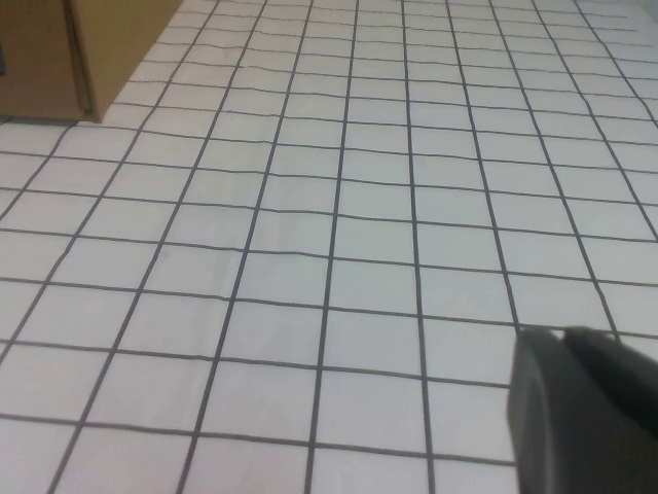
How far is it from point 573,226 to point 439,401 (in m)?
0.162

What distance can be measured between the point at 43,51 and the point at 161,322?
0.708 feet

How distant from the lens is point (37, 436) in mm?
252

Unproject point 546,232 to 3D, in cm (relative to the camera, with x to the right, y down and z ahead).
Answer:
(13.3, -1.3, 36.8)

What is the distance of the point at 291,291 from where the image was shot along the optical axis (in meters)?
0.321

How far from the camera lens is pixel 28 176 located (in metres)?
0.390

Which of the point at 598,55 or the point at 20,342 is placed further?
the point at 598,55

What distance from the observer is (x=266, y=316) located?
30.7 cm

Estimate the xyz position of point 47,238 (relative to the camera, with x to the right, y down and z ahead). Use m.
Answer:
(-0.151, -0.009, 0.347)

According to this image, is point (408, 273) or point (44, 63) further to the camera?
point (44, 63)

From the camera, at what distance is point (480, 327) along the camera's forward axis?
30.7cm

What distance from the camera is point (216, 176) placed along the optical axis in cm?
39.9

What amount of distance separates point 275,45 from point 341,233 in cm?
27.3

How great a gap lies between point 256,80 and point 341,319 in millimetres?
272

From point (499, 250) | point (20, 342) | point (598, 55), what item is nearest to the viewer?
point (20, 342)

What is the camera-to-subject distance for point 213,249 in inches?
13.53

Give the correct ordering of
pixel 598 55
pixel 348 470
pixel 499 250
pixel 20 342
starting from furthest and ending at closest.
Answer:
pixel 598 55 → pixel 499 250 → pixel 20 342 → pixel 348 470

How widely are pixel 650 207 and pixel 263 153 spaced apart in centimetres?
25.0

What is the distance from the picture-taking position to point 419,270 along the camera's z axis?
13.27 inches

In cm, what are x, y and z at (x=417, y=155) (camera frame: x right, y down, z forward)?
(6.7, -6.8, 42.7)

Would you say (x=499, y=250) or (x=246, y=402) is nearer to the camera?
(x=246, y=402)

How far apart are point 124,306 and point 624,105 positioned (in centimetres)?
41.4

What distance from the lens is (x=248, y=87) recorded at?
49.6cm
